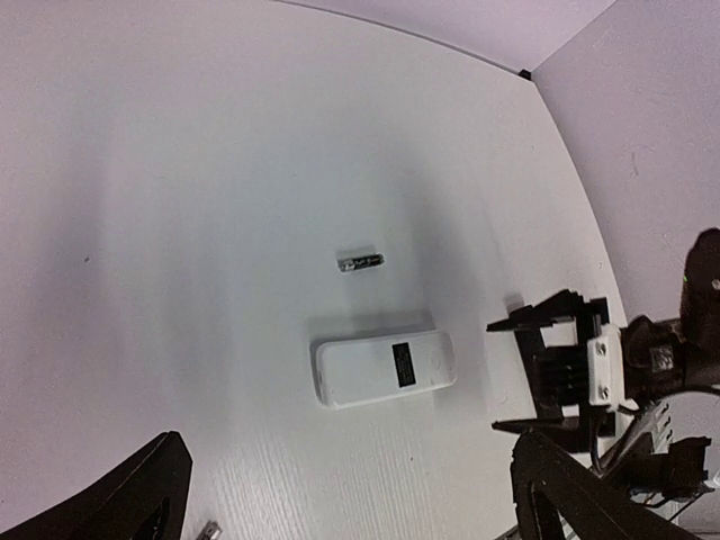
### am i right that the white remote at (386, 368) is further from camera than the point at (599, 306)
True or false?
True

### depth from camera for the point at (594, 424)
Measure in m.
0.215 m

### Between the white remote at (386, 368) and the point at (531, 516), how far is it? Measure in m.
0.235 m

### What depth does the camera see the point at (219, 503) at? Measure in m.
0.233 m

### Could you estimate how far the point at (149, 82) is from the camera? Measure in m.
0.320 m

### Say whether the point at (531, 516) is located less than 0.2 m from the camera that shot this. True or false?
True

